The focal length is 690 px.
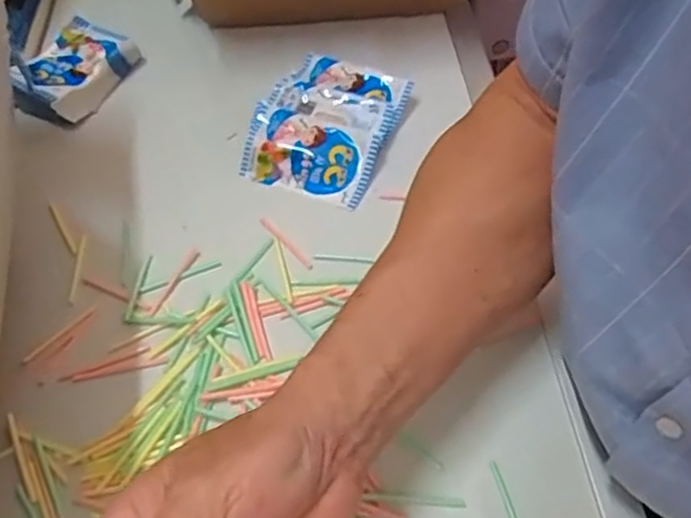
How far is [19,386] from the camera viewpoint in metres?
0.46

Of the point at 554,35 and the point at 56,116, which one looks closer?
the point at 554,35

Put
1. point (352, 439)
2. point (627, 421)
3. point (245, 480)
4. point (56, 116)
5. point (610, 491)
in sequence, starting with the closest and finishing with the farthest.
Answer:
point (245, 480) < point (352, 439) < point (627, 421) < point (610, 491) < point (56, 116)

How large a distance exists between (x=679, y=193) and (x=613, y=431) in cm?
13.4

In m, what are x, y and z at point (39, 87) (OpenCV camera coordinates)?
(-0.265, -0.148, 0.596)

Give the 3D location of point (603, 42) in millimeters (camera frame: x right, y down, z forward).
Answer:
(103, -87, 276)

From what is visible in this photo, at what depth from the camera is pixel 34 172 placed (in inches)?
22.91

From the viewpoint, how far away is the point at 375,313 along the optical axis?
33.2cm

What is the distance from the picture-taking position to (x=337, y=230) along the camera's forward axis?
1.702 ft

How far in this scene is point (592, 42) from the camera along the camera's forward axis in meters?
0.28

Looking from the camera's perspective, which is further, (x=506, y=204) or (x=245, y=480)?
(x=506, y=204)

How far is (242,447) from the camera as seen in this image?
0.27 meters

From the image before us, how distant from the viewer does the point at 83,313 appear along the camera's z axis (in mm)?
492

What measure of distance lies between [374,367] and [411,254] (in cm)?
6.4

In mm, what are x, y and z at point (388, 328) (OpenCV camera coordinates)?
(20, 33, 328)

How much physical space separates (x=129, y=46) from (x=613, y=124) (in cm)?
48.7

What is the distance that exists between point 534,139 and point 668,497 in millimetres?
193

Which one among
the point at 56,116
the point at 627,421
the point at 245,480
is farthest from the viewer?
the point at 56,116

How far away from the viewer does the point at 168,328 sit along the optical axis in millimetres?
478

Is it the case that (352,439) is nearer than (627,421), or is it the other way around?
(352,439)

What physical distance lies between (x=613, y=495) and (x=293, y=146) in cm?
33.5

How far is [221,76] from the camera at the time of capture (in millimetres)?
648

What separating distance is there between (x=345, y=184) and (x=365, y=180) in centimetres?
1.6
